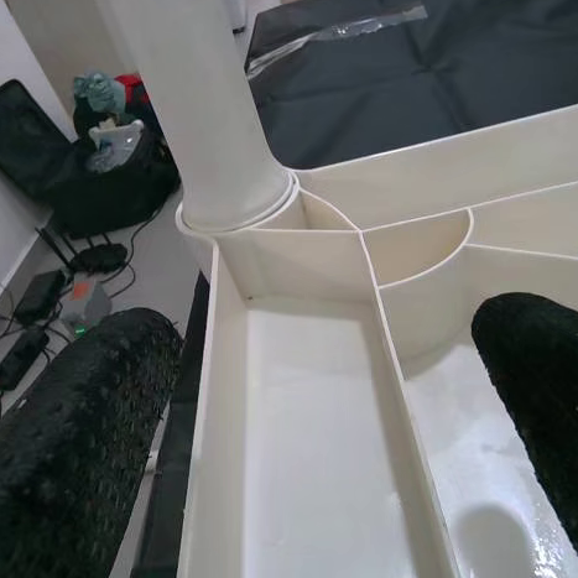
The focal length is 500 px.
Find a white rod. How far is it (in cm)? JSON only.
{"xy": [175, 27], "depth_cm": 16.2}
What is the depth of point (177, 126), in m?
0.181
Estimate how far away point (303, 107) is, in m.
0.368
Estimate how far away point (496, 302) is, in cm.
9.7
